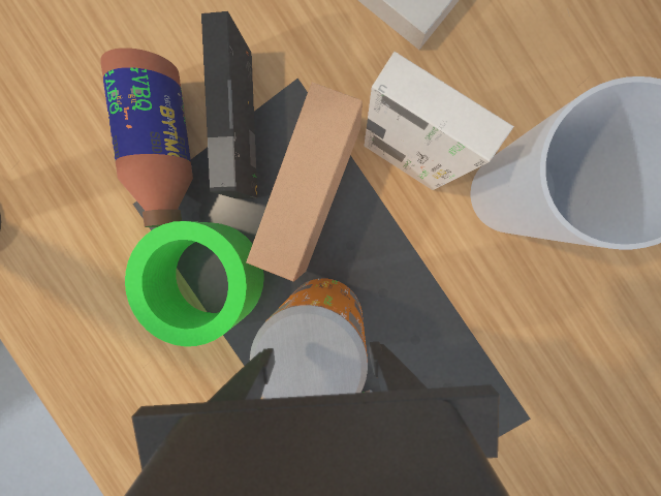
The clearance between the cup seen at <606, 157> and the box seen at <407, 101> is 0.7 in.
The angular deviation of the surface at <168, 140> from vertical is 31 degrees.
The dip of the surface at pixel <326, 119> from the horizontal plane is 0 degrees.
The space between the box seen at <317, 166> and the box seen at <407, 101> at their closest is 0.3 in.
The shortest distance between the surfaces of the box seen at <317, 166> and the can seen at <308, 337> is 0.4 in.
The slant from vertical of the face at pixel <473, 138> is 90 degrees.
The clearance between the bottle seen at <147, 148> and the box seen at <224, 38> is 1.2 in.
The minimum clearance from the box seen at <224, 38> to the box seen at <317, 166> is 1.2 in.
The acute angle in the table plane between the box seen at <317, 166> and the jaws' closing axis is 65 degrees.
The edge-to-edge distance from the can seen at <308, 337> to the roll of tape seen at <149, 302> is 1.2 in.
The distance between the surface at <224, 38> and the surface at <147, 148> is 4.1 in.
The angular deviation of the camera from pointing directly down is 6 degrees.
